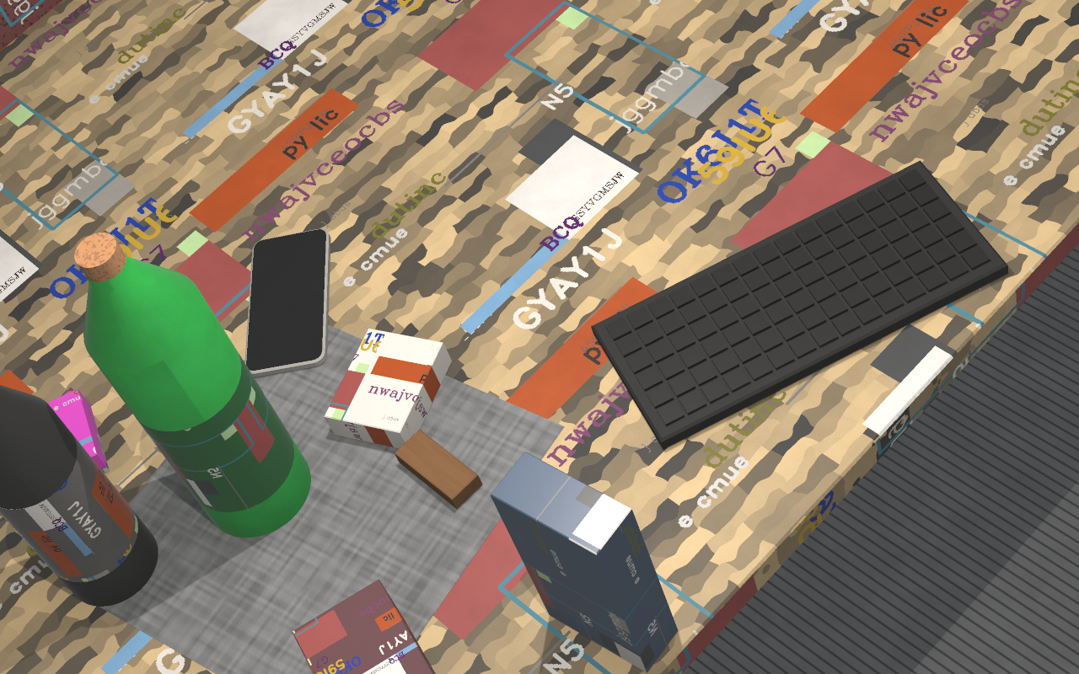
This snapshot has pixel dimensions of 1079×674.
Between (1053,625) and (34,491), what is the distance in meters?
1.16

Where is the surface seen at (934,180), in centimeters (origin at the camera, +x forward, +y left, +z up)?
(147.8, -31.7, 12.5)

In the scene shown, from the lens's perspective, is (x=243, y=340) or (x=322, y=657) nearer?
(x=322, y=657)

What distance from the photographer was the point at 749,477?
1.37 metres

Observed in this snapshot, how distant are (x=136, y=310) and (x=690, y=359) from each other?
0.43 m

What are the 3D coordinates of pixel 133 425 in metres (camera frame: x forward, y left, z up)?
(1.543, 0.340, -0.074)

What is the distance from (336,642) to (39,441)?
253 millimetres

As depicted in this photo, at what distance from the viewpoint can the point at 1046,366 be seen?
7.195ft

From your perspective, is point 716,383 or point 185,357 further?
point 716,383

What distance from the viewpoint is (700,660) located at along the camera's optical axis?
2074 mm

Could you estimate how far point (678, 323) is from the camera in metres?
1.45

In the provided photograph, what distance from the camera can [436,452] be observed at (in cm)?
143.4

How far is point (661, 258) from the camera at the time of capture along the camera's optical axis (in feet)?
4.97

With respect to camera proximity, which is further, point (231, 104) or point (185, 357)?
point (231, 104)

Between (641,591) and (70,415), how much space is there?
1.816 feet

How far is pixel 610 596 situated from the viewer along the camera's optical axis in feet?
3.98

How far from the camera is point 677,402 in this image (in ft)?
4.63
